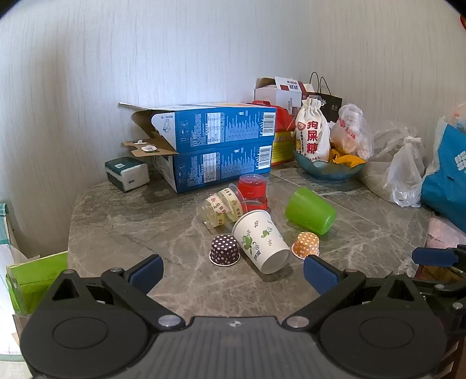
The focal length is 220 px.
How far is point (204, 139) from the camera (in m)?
0.50
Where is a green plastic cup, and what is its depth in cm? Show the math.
Pixel: (310, 210)
Opposite edges: (301, 227), (320, 196)
Size in pixels = √((320 - 301)² + (227 - 196)²) = 36 px
Physical size ≈ 6.8 cm
Distance from the camera = focal length · physical size / size in pixels = 220 · 6.8 / 36 = 41.6 cm
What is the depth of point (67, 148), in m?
0.51
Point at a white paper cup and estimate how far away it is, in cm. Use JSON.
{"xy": [259, 240], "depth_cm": 30.1}
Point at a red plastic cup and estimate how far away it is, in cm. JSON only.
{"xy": [252, 191], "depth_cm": 42.8}
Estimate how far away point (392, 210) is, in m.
0.48
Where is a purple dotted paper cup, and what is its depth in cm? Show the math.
Pixel: (224, 250)
Opposite edges: (224, 234), (224, 266)
Size in pixels = 266 - 234 = 32 px
Physical size ≈ 5.1 cm
Distance from the camera = focal length · physical size / size in pixels = 220 · 5.1 / 32 = 35.1 cm
